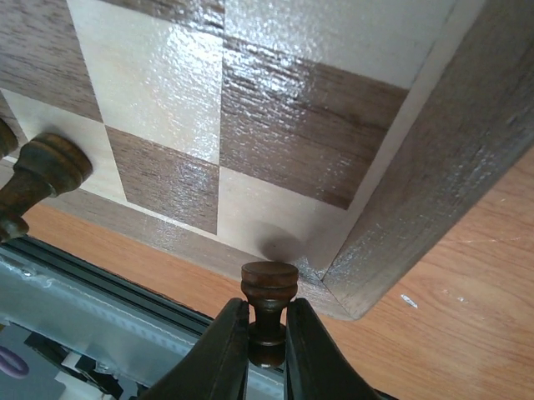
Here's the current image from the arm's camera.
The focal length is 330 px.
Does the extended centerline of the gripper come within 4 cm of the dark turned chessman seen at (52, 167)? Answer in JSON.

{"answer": false}

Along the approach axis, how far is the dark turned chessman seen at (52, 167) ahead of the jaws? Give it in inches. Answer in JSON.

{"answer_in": 0.4}

